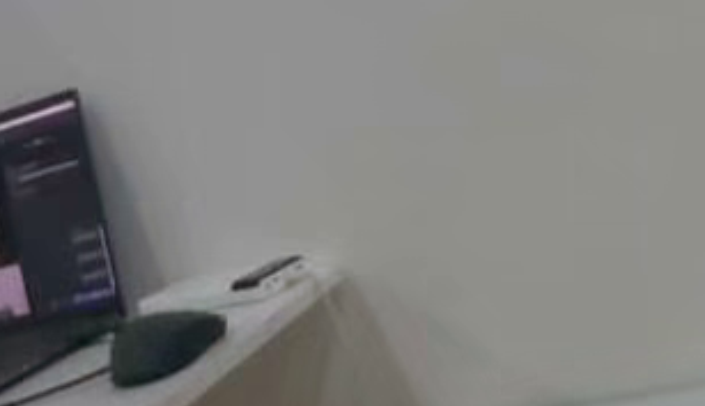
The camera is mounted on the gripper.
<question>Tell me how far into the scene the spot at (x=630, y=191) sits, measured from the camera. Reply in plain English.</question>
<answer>The scene depth at the spot at (x=630, y=191) is 690 millimeters.</answer>
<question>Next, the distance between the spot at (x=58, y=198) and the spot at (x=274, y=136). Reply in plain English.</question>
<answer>From the spot at (x=58, y=198) to the spot at (x=274, y=136) it is 254 millimeters.</answer>
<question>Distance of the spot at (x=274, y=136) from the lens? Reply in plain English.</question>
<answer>From where the picture was taken, the spot at (x=274, y=136) is about 823 millimeters away.</answer>
